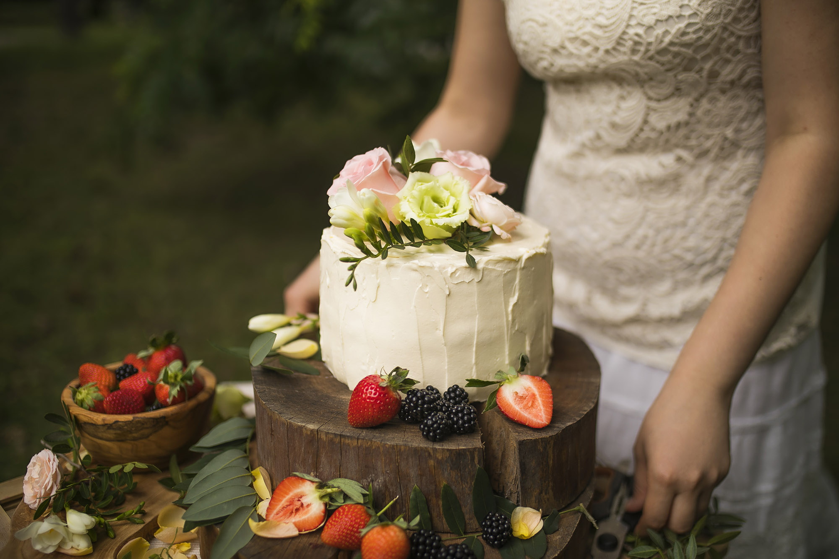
(1) How broad is the halved strawberry at 520,396?
Options: 3.7 inches | 2.4 inches | 1.5 inches
Solution: 1.5 inches
(2) How broad is the wooden bowl?
Options: 2.4 inches | 5.7 inches | 3.7 inches | 8.8 inches
Solution: 3.7 inches
(3) How broad is the whole strawberry at 377,398?
Options: 0.6 inches | 1.2 inches
Solution: 1.2 inches
(4) From the camera, how far is the whole strawberry at 377,398?
Options: 19.1 inches | 13.2 inches
Solution: 19.1 inches
